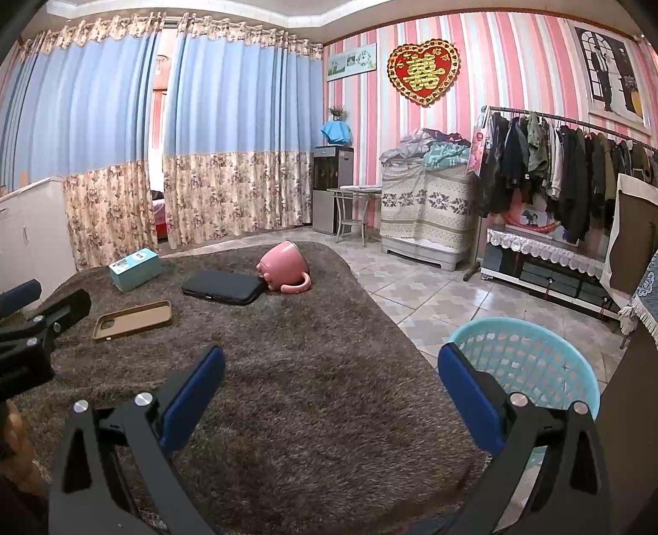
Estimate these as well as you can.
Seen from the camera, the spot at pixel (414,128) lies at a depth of 7.4 ft.
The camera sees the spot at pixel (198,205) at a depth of 7.7 ft.
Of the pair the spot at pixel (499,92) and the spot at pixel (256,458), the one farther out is the spot at pixel (499,92).
